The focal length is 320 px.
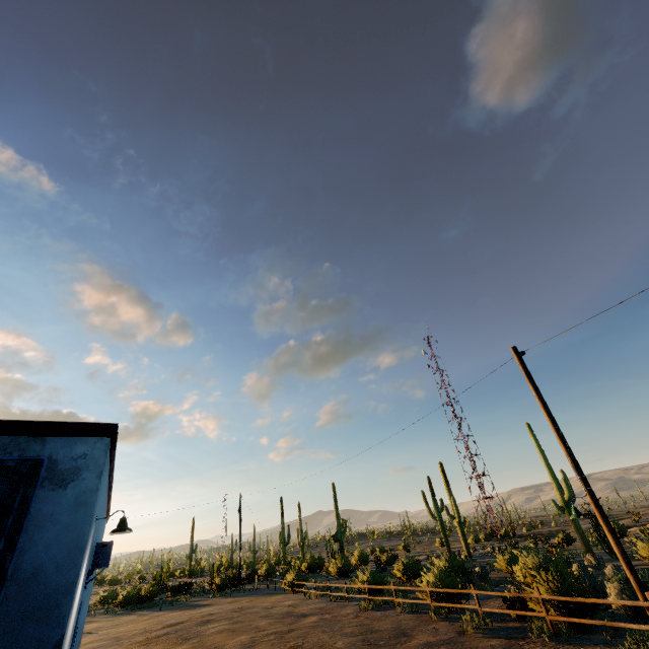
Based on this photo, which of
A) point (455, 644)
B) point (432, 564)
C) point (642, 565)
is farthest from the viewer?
point (432, 564)

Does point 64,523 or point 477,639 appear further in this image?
point 477,639

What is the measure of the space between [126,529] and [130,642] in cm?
1449

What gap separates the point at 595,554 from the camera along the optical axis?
1068 inches

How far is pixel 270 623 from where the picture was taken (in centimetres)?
1495

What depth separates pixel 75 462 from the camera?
5.87 meters

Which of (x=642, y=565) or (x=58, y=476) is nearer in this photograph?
(x=58, y=476)

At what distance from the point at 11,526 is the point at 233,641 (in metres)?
11.6

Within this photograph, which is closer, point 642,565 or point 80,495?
point 80,495

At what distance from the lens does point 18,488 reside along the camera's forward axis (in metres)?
5.35

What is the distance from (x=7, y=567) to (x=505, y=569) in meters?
28.3

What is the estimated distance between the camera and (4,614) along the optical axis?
4594mm

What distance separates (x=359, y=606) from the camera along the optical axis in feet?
51.9

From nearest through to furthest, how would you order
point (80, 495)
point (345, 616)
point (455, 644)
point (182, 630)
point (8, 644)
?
point (8, 644) → point (80, 495) → point (455, 644) → point (345, 616) → point (182, 630)

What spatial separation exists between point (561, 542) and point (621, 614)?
1361 inches

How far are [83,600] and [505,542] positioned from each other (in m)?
79.9

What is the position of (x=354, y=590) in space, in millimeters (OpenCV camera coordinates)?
(1914, 17034, 20766)

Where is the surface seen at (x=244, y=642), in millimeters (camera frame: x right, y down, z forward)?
(-2900, 11580, 11820)

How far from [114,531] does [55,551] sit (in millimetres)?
1664

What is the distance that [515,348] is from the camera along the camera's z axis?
36.5 ft

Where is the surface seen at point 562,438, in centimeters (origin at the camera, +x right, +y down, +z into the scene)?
(692, 332, 944)

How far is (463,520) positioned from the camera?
37.2 m

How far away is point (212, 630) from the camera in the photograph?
49.1ft
